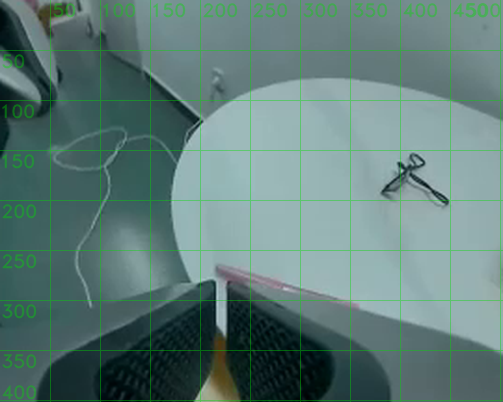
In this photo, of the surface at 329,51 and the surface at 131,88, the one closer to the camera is the surface at 329,51.
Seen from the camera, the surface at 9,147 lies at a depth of 1394 mm.
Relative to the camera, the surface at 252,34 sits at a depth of 969 mm.
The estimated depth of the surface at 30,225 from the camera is 1072 mm.
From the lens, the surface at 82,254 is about 1037 mm away.
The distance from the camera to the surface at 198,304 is 103 mm.
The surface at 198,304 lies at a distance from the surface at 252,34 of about 1104 mm.
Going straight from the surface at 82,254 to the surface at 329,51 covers 1175 mm.
